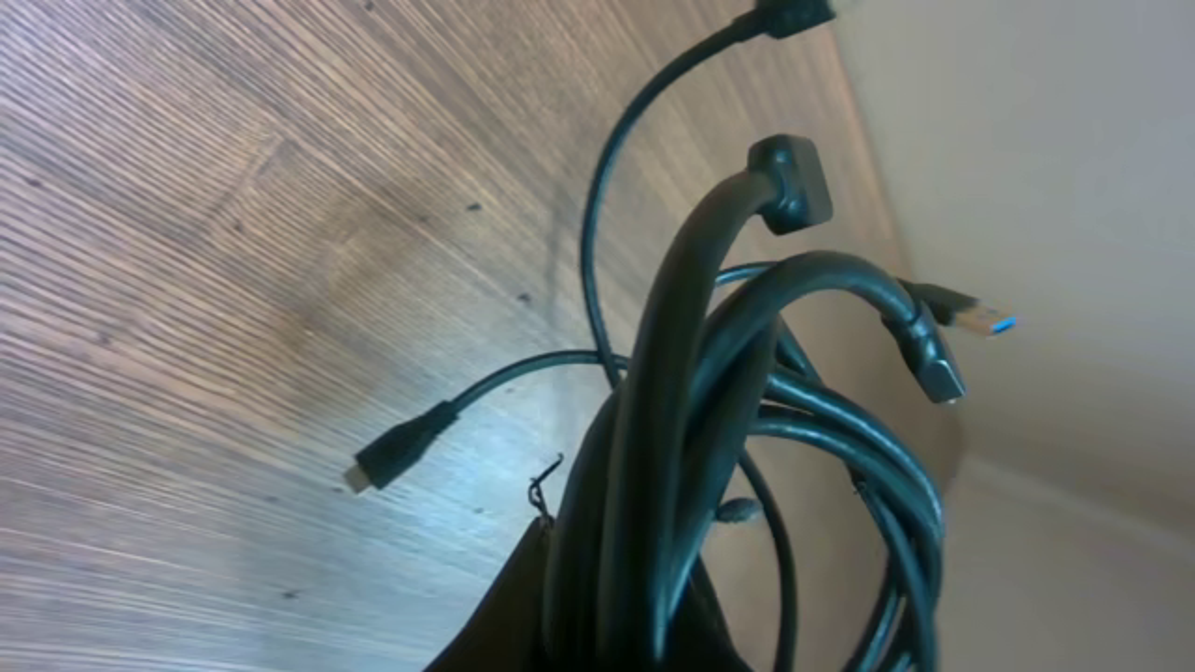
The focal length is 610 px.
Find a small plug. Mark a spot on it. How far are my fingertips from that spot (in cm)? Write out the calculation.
Where the fingertips would meet: pixel (592, 551), depth ≈ 9.5 cm
Small plug: pixel (396, 448), depth ≈ 26.4 cm
Ahead = object depth − fingertip depth = 26.4 − 9.5 = 16.9 cm
Right of the fingertips ≈ -8.7 cm
Down from the fingertips ≈ 1.5 cm
Straight-line distance = √(ahead² + right² + down²) = √(16.9² + (-8.7)² + 1.5²) = 19.1 cm
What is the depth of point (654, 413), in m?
0.068
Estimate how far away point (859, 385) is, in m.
0.576
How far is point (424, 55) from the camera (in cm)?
22.9
